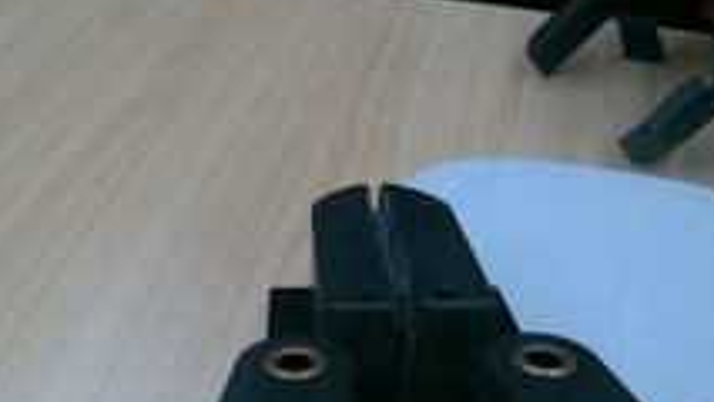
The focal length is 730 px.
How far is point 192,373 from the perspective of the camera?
255 millimetres

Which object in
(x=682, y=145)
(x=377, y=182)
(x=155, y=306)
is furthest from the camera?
(x=682, y=145)

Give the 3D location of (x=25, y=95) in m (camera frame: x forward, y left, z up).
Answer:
(0.372, 0.172, 0.054)

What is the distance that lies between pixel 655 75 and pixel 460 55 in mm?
101

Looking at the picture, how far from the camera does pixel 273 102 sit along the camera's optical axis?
370 millimetres

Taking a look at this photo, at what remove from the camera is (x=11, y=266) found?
0.289m

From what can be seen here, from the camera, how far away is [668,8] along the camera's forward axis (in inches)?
16.42

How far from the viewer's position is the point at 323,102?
1.216 ft

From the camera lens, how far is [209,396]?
249mm

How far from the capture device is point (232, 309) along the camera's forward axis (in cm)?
27.6

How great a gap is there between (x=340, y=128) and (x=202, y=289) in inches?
4.45

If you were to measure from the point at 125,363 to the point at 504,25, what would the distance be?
0.929 feet

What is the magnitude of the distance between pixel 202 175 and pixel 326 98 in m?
0.080

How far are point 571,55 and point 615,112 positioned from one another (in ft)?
0.121

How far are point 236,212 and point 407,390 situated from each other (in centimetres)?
23.3

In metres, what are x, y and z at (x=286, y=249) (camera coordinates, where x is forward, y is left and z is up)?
(0.299, 0.029, -0.020)

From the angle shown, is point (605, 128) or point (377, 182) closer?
point (377, 182)

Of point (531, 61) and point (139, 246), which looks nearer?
point (139, 246)

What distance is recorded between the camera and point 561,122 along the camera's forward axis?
0.362 m

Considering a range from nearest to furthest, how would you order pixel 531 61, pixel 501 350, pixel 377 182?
pixel 501 350, pixel 377 182, pixel 531 61

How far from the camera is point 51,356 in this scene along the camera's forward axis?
25.9cm

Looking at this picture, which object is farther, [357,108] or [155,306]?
[357,108]

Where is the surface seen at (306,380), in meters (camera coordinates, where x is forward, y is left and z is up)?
(0.075, 0.005, -0.019)
